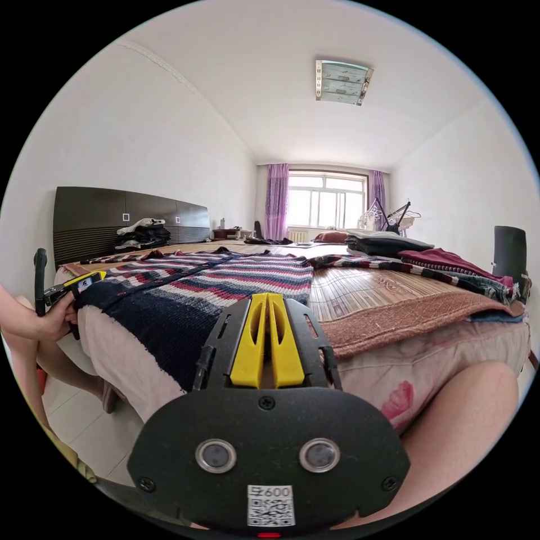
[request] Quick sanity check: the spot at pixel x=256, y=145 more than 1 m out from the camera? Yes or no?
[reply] yes
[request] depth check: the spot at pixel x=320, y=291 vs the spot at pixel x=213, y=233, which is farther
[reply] the spot at pixel x=213, y=233
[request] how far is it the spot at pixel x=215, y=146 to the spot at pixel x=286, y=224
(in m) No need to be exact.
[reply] 2.6 m
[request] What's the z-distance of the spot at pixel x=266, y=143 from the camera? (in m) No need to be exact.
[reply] 3.0 m
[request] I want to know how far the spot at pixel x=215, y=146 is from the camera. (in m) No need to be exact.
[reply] 2.2 m
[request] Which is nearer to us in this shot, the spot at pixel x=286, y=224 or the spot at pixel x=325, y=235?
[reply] the spot at pixel x=325, y=235
